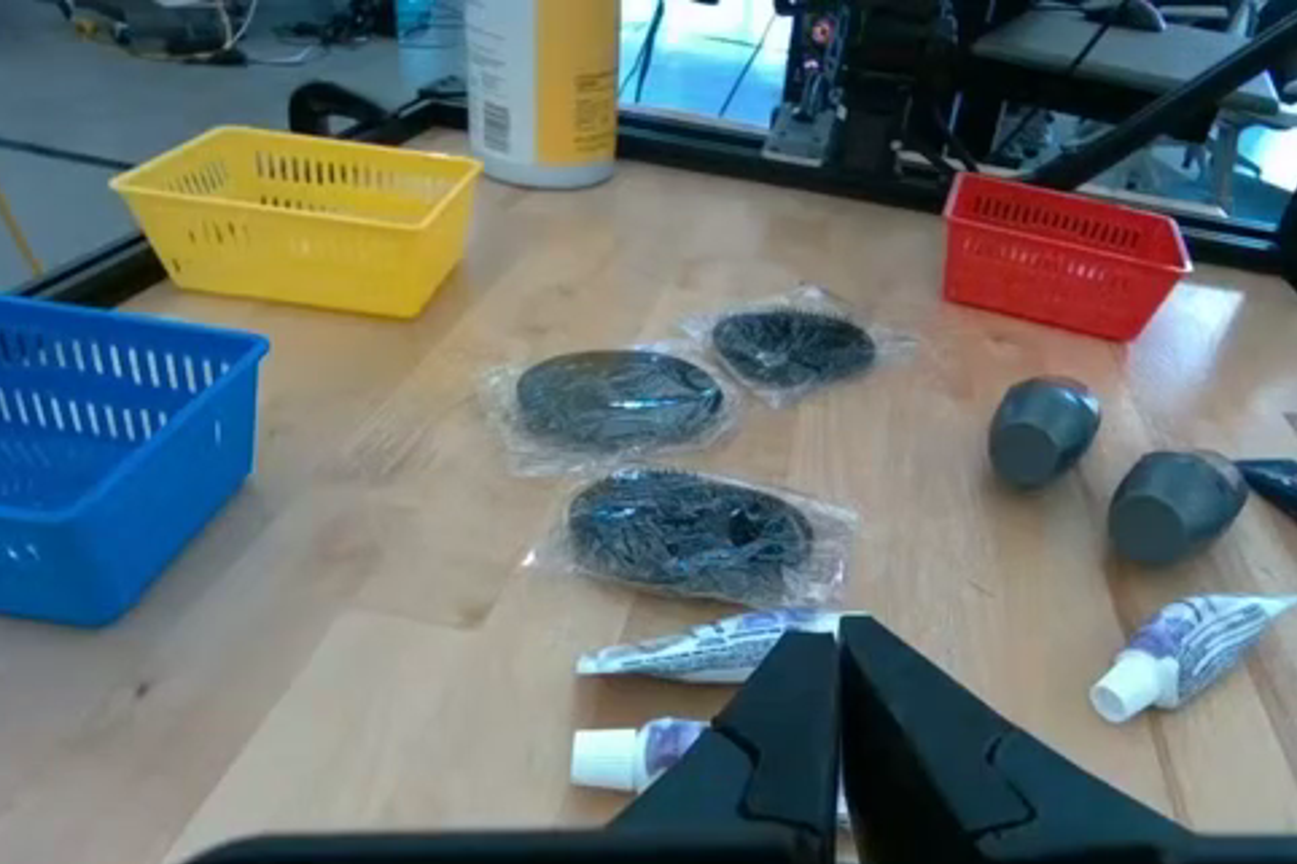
> What's the real length of the discs, longest dimension? Answer in a sentence.
Taking its longest dimension, the discs measures about 11.6cm.
> Depth of the discs from the viewer? Answer in a sentence.
The discs lies at roughly 35.2cm from the camera.
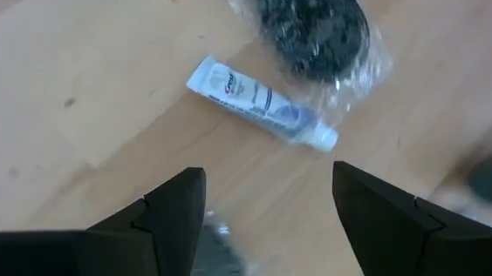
> What's the real length of the white tube, longest dimension? Answer in a sentence.
Taking its longest dimension, the white tube measures about 10.0cm.
> Depth of the white tube from the viewer? Answer in a sentence.
The white tube lies at roughly 16.4cm from the camera.
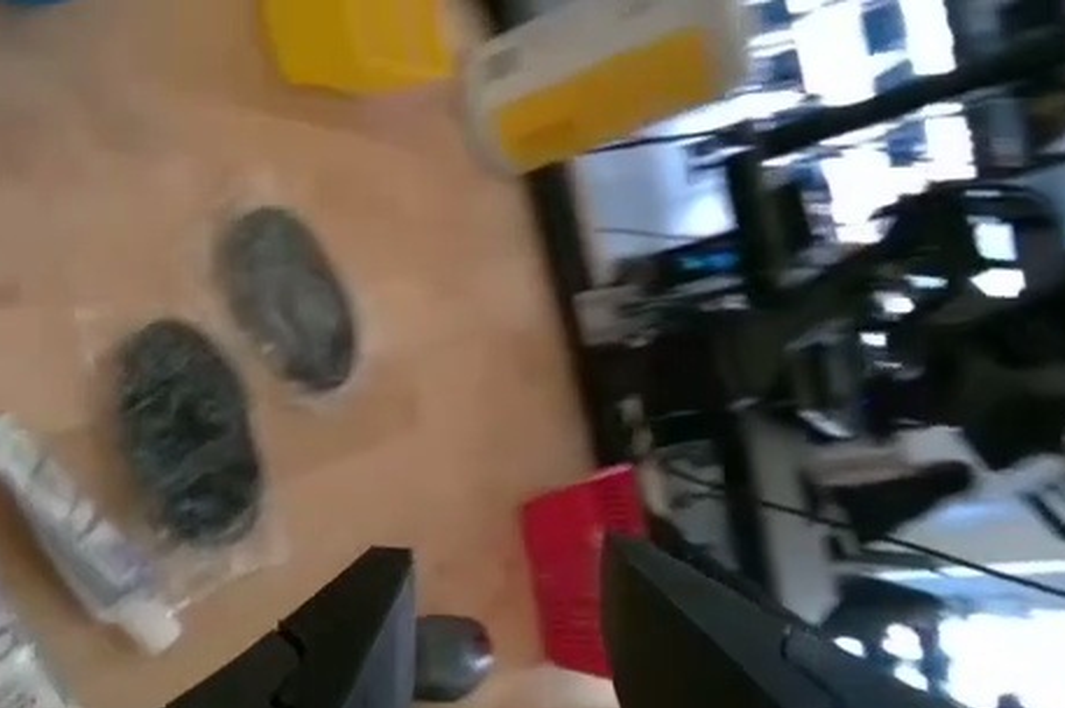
> Depth of the discs from the viewer? Answer in a sentence.
The discs lies at roughly 31.4cm from the camera.
